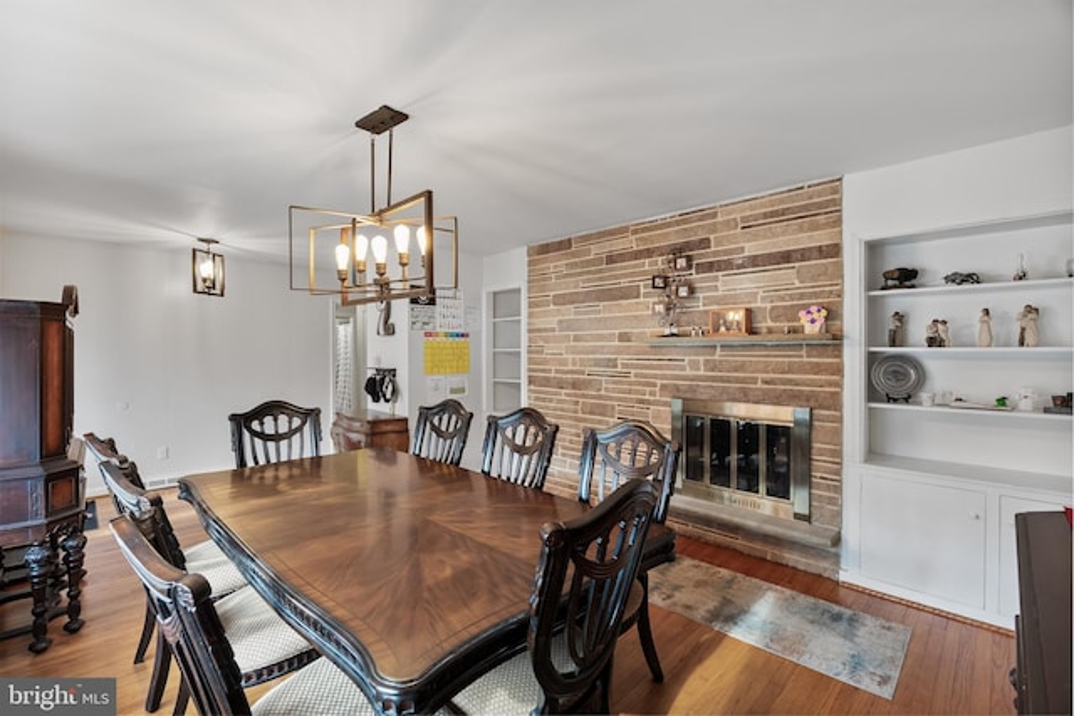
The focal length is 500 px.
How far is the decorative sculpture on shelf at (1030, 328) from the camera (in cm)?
253.7
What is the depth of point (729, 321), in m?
3.458
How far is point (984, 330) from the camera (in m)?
2.646
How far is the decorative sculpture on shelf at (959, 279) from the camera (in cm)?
270.9
